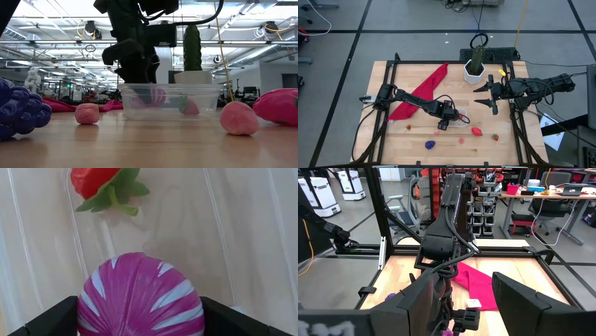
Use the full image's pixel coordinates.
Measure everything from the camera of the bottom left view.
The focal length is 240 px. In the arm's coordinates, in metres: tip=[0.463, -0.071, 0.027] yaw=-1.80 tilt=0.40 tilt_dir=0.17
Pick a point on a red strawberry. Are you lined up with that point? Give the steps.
Red strawberry: pixel (100, 171)
Going straight down, the gripper lands at: (141, 309)
Gap right in the picture ≈ -0.020 m
Gap up in the picture ≈ 0.066 m
Picture right, in the arm's axes = (cos(yaw), sin(yaw)) = (cos(-1.80), sin(-1.80)) = (-0.227, -0.974)
Picture up, in the arm's axes = (-sin(yaw), cos(yaw)) = (0.974, -0.227)
Move = gap right × picture right + gap up × picture up = -0.020 × (-0.227, -0.974) + 0.066 × (0.974, -0.227) = (0.069, 0.004) m
Goal = tip + move = (0.463, -0.071) + (0.069, 0.004) = (0.532, -0.067) m
Distance to move = √(0.069² + 0.004²) = 0.069 m
Lined up (within 0.02 m)? 0.069 ≥ 0.02, so no
